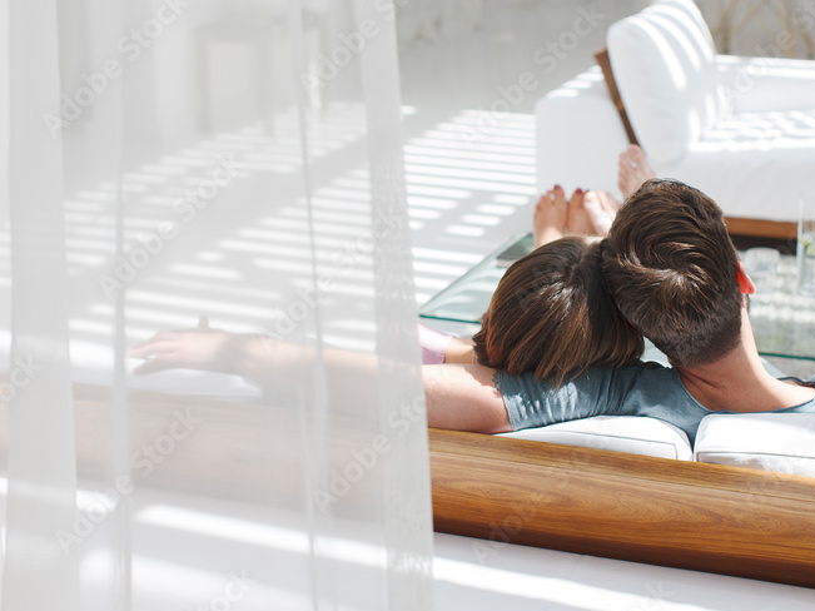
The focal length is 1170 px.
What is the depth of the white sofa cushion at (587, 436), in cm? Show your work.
Edges: (503, 433), (693, 459)
Physical size ~ 24.3 cm
Size in the image = sqrt((693 - 503)**2 + (459 - 433)**2) = 192 px
Distance = focal length * physical size / size in the image = 1170 * 24.3 / 192 = 148.1 cm
